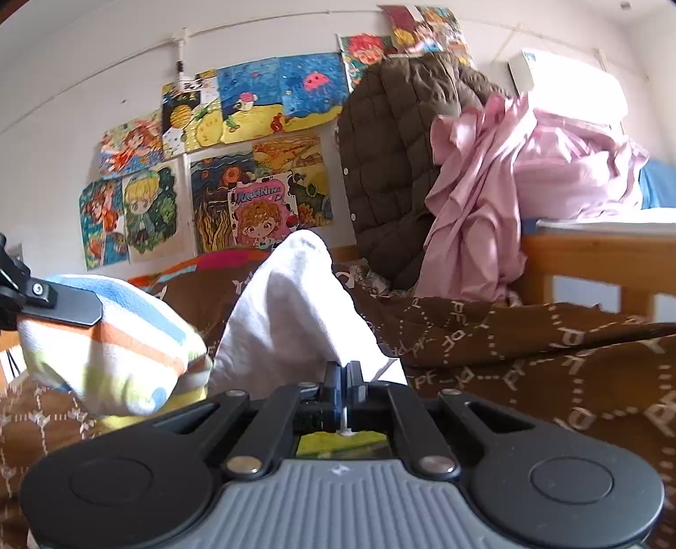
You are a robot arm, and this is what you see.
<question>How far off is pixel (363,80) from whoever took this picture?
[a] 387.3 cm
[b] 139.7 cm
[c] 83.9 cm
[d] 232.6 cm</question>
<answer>c</answer>
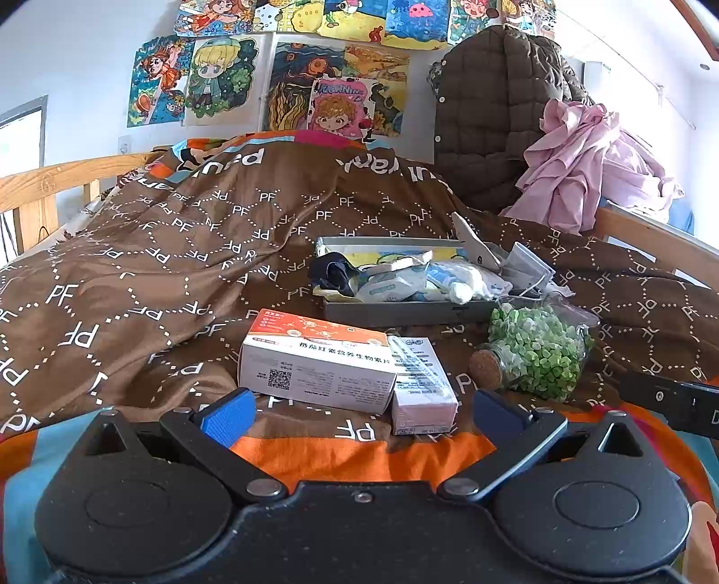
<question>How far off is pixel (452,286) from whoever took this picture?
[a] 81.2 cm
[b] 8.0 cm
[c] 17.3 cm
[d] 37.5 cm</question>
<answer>d</answer>
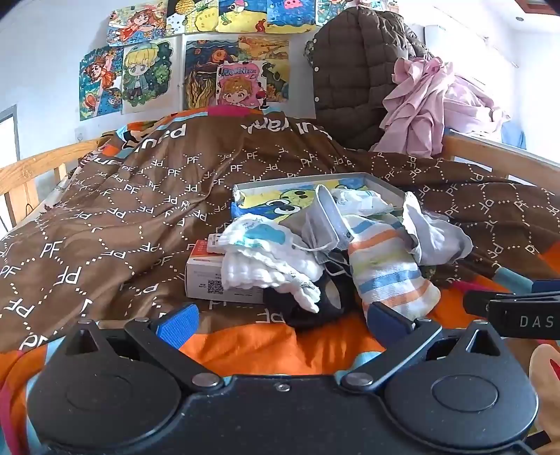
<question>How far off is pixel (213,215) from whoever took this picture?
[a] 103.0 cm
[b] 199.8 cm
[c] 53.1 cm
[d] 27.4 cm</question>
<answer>c</answer>
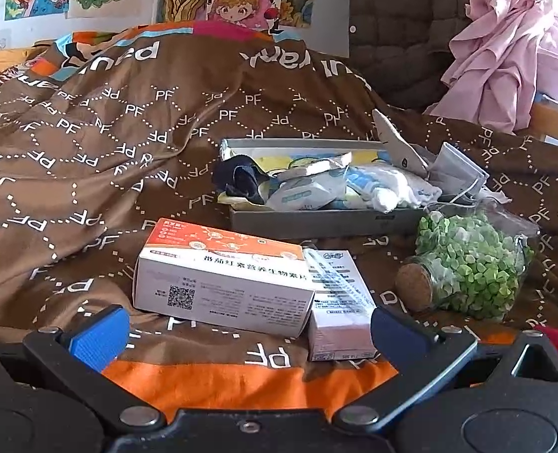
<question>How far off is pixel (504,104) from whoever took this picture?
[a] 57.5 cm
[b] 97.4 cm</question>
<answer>a</answer>
